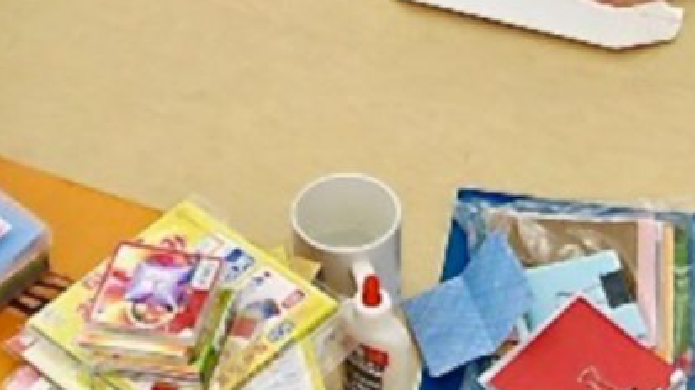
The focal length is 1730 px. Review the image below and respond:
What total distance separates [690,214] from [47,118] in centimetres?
50

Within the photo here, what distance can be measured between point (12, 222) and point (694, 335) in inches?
18.8

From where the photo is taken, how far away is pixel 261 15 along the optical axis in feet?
4.75

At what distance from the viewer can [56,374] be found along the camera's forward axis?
3.44ft

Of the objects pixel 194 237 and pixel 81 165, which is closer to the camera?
pixel 194 237

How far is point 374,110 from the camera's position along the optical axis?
1.37 m

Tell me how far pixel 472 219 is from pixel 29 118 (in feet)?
1.19

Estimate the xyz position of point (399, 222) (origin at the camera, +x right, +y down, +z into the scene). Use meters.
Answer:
(0.04, 0.02, 1.21)

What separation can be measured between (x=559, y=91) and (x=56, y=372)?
52 centimetres

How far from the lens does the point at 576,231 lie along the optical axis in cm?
128

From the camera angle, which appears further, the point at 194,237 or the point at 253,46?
the point at 253,46

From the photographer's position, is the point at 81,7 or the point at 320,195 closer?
the point at 320,195

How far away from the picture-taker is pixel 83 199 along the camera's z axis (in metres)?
1.18

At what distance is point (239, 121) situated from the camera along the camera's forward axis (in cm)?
136

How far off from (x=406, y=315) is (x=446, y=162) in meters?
0.17

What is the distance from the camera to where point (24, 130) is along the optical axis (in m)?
1.35

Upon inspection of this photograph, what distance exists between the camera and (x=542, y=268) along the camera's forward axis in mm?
1252

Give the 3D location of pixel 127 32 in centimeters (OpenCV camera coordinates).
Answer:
(-18, -14, 143)

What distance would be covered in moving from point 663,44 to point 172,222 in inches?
19.5

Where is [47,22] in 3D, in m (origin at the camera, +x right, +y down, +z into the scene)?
(-0.25, -0.14, 1.44)

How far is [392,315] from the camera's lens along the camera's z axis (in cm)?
112
